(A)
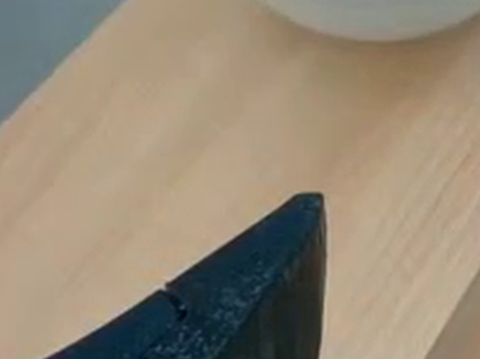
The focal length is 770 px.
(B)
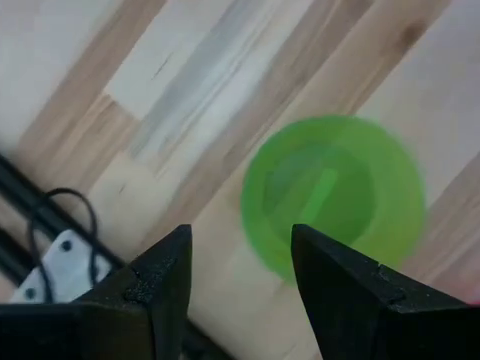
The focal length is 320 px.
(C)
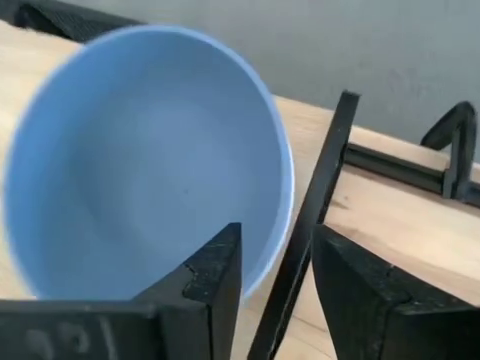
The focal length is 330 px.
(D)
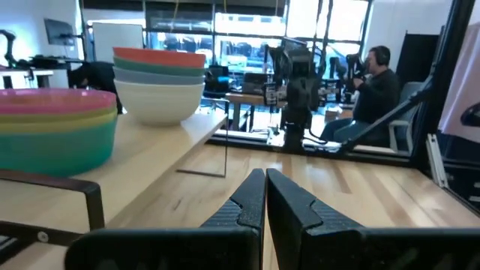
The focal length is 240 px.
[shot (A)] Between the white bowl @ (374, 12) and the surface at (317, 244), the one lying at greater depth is the white bowl @ (374, 12).
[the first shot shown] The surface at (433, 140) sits 29.5 centimeters from the camera.
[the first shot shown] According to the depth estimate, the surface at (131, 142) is 32.6 centimeters from the camera.
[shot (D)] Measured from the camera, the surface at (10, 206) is 17.5 centimeters away.
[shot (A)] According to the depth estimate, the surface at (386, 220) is 28.8 centimeters from the camera.
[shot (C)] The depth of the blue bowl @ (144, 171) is 20.1 centimeters.
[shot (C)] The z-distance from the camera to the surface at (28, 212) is 17.7 centimeters.
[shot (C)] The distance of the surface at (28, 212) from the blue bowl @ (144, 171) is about 6.5 centimeters.
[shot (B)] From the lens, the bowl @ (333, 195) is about 27.5 centimeters away.
